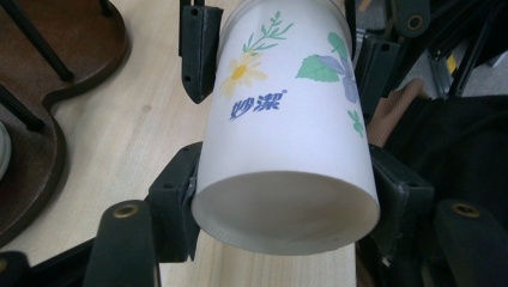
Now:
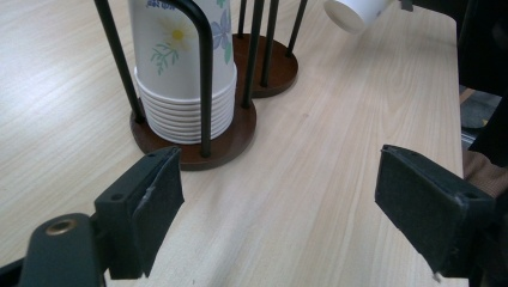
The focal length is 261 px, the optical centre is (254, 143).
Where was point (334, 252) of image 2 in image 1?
out of view
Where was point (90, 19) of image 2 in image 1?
out of view
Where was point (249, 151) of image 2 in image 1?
[61, 196]
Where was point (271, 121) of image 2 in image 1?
[93, 133]
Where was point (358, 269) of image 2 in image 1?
out of view
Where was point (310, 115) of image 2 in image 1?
[154, 105]
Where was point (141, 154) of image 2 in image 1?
out of view
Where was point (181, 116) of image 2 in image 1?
out of view
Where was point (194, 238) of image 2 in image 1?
out of view
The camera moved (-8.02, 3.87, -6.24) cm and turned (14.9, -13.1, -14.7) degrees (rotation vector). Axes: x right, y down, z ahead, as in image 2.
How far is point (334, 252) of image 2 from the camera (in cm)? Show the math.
In image 1: out of view, so can't triangulate
Depth ~ 17.6 cm
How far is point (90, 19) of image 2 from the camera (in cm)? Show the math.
In image 1: out of view, so can't triangulate
Depth ~ 32.0 cm
